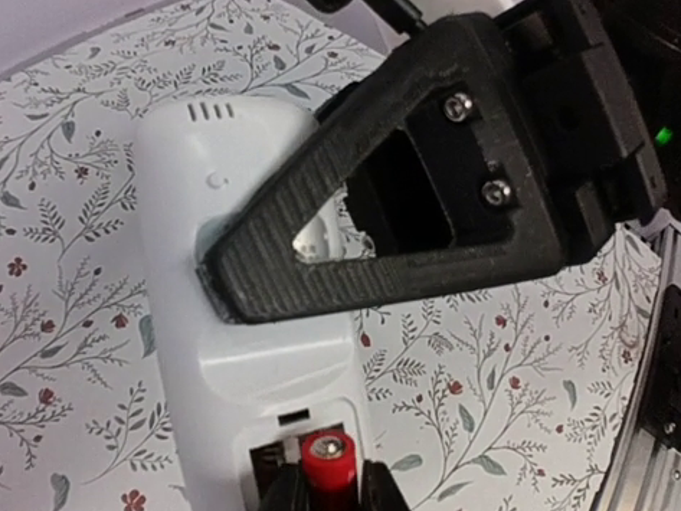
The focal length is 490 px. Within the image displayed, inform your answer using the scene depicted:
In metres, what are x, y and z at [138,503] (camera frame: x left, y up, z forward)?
(0.126, -0.157, 0.266)

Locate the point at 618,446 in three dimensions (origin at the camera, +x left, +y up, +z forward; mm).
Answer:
(-245, -172, 367)

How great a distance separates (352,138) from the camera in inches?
3.72

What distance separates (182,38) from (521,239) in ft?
1.797

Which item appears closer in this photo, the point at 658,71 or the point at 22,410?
the point at 658,71

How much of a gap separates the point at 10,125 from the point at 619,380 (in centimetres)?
64.0

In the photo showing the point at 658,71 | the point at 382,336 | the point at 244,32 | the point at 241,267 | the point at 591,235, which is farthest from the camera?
the point at 244,32

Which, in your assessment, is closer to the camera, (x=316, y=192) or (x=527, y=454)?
(x=316, y=192)

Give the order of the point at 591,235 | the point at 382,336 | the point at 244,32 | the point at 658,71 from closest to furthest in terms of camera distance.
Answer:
the point at 591,235 → the point at 658,71 → the point at 382,336 → the point at 244,32

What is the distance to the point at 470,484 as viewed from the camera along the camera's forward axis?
0.325 meters

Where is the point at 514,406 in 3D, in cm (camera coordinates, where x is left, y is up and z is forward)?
(-14.1, -12.3, 36.9)

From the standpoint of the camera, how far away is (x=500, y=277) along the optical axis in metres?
0.105

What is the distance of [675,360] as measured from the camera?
1.351 feet

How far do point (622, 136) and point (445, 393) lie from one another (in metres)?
0.297

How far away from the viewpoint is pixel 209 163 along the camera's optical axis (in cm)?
9.2

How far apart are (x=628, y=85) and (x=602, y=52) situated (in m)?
0.011

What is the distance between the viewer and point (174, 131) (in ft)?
0.305

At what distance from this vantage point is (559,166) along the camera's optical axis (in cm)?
10.9

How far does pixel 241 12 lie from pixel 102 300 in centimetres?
44.2

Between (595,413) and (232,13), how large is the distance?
0.624 metres

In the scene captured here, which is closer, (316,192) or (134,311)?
(316,192)

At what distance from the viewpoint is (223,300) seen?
86 millimetres

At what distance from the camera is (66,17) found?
480 millimetres
